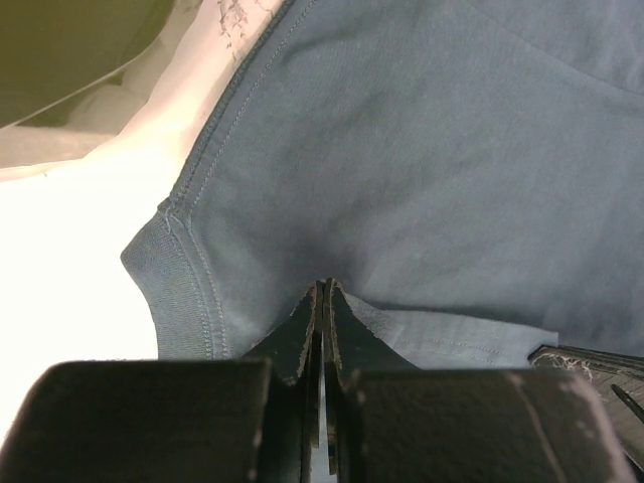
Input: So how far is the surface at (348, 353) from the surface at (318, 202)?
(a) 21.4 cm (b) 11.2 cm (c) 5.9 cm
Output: (b) 11.2 cm
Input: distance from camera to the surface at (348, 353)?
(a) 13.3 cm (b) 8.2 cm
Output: (b) 8.2 cm
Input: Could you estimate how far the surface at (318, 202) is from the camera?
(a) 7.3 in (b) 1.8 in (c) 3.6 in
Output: (a) 7.3 in
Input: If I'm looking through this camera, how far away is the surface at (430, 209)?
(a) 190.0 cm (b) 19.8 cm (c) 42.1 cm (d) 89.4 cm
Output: (b) 19.8 cm
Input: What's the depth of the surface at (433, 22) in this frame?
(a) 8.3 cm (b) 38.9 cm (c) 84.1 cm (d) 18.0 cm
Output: (d) 18.0 cm
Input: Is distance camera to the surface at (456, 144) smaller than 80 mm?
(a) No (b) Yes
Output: (a) No
